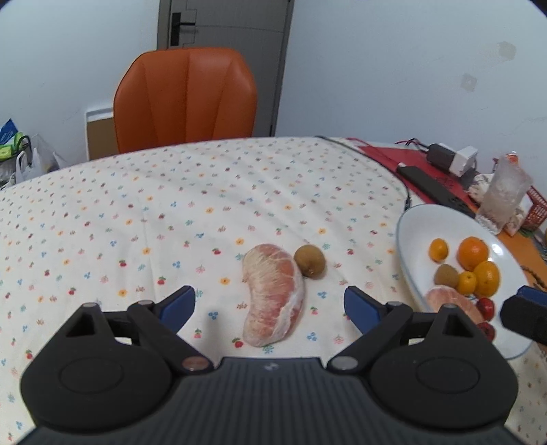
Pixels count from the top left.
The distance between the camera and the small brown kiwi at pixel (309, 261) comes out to 20.5 centimeters.
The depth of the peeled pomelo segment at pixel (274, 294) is 17.9 centimeters.
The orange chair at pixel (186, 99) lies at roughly 76.2 centimeters from the camera.
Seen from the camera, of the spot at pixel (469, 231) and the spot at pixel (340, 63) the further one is the spot at pixel (340, 63).
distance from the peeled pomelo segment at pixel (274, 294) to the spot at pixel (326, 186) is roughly 20.2 centimeters
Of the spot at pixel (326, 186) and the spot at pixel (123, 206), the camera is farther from the spot at pixel (326, 186).
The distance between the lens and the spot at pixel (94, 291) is 17.1 centimeters.
